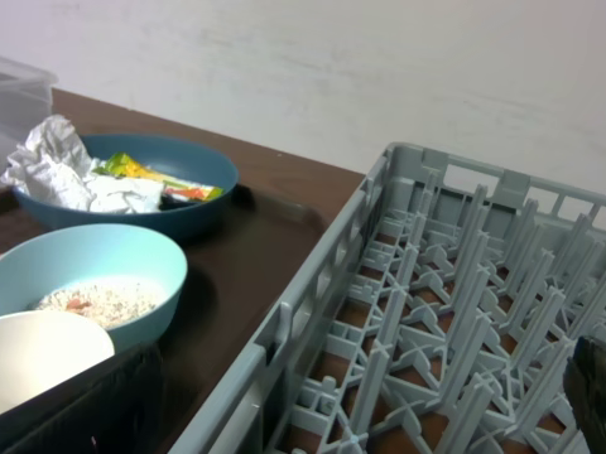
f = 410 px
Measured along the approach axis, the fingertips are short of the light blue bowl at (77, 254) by 19.9 cm.
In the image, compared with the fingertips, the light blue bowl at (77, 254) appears higher.
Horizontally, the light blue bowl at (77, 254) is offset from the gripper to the left.
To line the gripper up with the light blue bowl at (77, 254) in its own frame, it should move 21.5 cm to the left and 7.7 cm down.
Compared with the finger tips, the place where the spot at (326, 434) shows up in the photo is lower.
